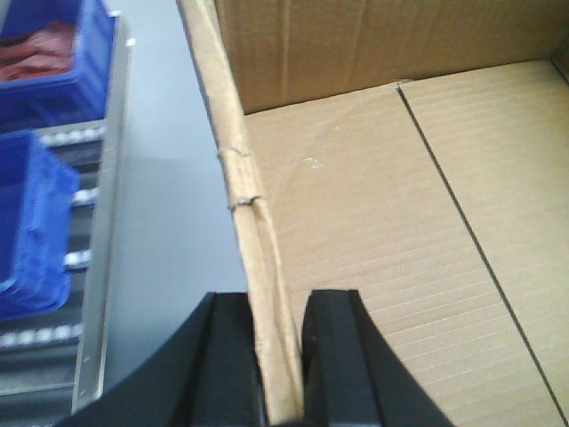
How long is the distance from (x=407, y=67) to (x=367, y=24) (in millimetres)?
69

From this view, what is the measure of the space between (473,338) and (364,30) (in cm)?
21.1

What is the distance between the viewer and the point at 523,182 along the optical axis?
0.32 metres

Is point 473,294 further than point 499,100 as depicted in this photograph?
No

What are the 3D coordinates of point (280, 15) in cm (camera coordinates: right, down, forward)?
(0.4, -10.9, 27.0)

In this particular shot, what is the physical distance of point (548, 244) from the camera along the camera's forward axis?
0.30m

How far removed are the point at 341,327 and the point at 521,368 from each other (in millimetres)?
232

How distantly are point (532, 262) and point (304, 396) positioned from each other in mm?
265

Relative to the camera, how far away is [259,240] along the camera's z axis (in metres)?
0.10

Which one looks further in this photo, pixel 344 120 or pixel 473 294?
pixel 344 120

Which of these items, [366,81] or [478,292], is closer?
[478,292]

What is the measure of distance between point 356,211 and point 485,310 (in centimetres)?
10.2

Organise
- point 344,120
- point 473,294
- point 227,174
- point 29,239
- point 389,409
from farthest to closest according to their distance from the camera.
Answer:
point 29,239 → point 344,120 → point 473,294 → point 227,174 → point 389,409

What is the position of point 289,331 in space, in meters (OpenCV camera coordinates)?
(0.003, 0.029, 0.094)

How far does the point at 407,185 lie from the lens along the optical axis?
0.32 metres

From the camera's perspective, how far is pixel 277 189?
0.32m

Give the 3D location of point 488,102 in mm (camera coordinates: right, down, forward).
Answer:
(171, -73, 353)

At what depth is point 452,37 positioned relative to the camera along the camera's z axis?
32.9 cm

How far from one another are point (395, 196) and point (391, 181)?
0.01 m

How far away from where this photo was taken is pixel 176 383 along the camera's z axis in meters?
0.07

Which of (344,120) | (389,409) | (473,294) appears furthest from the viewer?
(344,120)

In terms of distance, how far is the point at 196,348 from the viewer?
0.277ft

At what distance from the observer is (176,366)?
0.08 metres
